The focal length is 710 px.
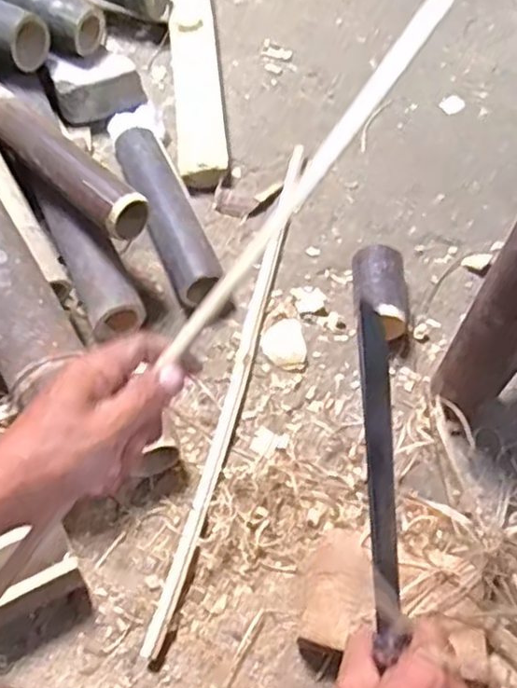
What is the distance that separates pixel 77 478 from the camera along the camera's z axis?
0.395 metres

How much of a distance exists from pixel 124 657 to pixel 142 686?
0.032 metres

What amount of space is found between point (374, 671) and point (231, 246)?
60.3 centimetres

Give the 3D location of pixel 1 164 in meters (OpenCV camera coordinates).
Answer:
(-0.299, -0.207, 0.825)

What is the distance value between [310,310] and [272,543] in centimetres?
29.1

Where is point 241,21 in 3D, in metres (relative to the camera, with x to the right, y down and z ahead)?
(-0.028, -0.498, 1.136)

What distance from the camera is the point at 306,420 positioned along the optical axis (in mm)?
794

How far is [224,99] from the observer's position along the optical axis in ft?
3.426

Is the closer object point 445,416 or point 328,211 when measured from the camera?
point 445,416

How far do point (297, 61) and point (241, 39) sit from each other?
9.2cm

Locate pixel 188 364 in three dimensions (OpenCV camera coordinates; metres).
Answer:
(-0.046, 0.014, 0.457)

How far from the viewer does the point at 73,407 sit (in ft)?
1.283

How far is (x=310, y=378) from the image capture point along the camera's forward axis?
82.0cm

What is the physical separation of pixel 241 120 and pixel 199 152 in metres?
0.091

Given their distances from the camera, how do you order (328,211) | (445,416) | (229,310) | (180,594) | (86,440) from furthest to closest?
(328,211) → (229,310) → (445,416) → (180,594) → (86,440)

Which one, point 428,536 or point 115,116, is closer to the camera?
point 428,536

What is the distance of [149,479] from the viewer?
0.751m

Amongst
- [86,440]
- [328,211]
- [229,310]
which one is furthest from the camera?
[328,211]

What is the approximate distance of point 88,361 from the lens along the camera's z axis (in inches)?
16.14

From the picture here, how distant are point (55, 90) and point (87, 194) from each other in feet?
0.958

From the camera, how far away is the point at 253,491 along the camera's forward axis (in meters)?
0.730

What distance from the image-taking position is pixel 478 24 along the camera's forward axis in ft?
3.729

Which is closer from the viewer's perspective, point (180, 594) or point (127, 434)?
point (127, 434)
